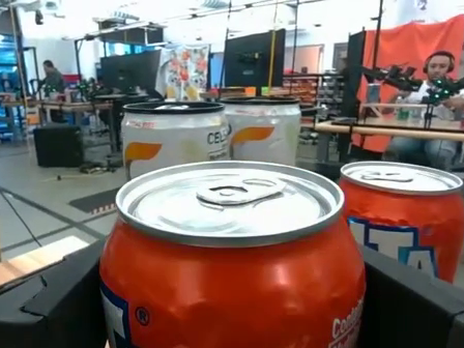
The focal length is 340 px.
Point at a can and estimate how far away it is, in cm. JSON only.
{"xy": [231, 265], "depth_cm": 6.3}
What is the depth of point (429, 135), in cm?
201.9
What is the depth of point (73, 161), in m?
4.44
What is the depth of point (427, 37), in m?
3.19
